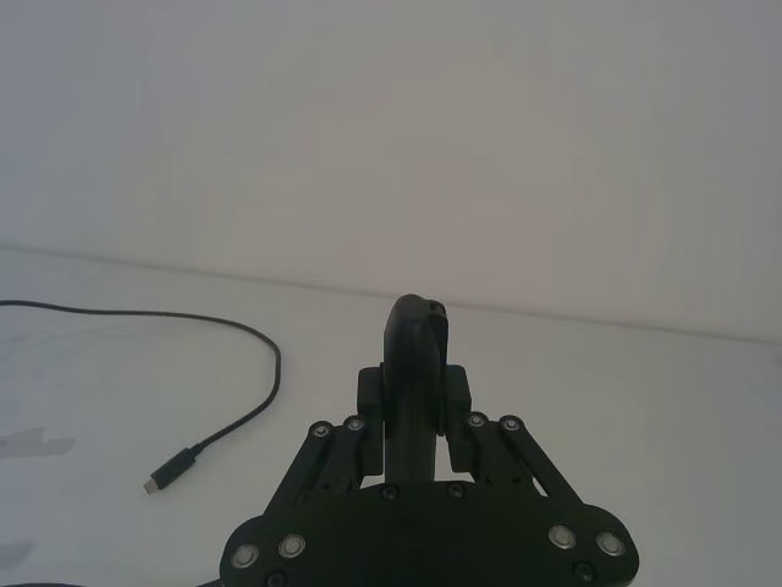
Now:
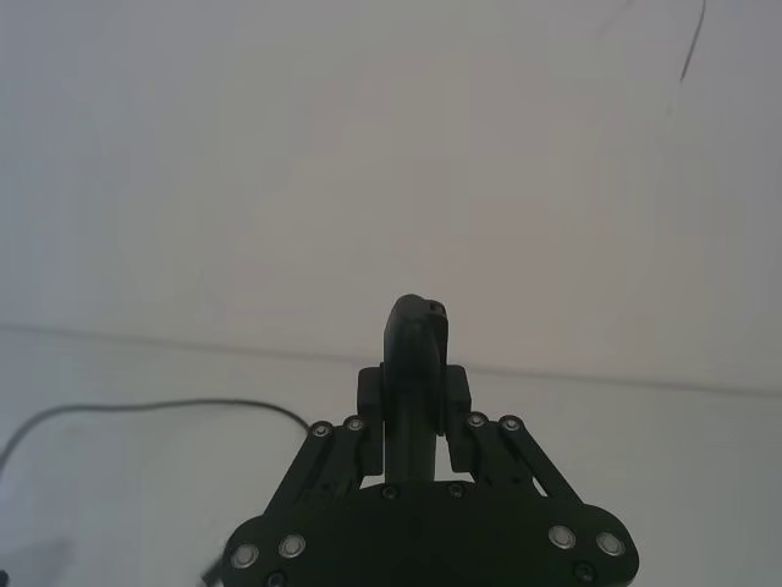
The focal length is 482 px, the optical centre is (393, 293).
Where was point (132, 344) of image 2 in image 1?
[92, 258]
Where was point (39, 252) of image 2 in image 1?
out of view
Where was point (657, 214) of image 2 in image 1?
[653, 144]
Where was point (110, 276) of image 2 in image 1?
[69, 185]
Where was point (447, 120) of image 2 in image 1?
[443, 25]
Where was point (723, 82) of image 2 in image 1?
out of view
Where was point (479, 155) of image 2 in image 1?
[473, 67]
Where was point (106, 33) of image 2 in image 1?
out of view
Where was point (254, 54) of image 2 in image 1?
out of view
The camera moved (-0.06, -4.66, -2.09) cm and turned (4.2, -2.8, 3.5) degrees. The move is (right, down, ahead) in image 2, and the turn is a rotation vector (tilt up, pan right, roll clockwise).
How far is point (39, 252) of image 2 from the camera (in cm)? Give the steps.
In image 1: out of view, so can't triangulate
Depth by eye ≈ 67.6 cm
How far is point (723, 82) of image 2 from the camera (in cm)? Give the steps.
In image 1: out of view, so can't triangulate
Depth by eye ≈ 41.9 cm
